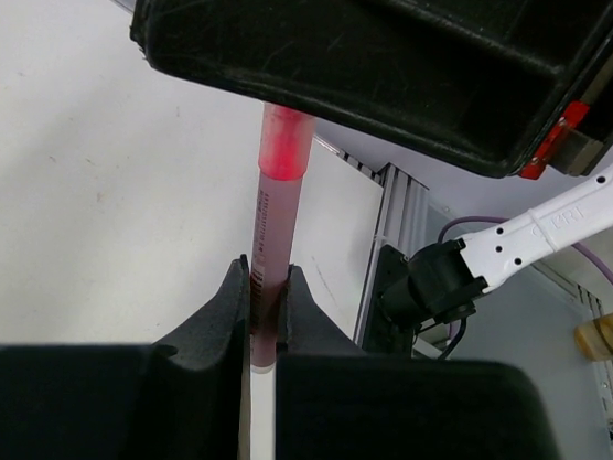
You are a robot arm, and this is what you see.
camera distance pixel column 323, row 126 minus pixel column 109, row 322	13.3 inches
camera depth of pixel column 19, row 185	16.2 inches
depth of pixel column 164, row 303	17.1 inches
far object pixel column 365, row 252 vs pixel column 545, row 18	pixel column 365, row 252
depth of pixel column 378, row 131	3.4 inches
Euclidean distance pixel column 365, row 252 to pixel column 109, row 322	14.4 inches
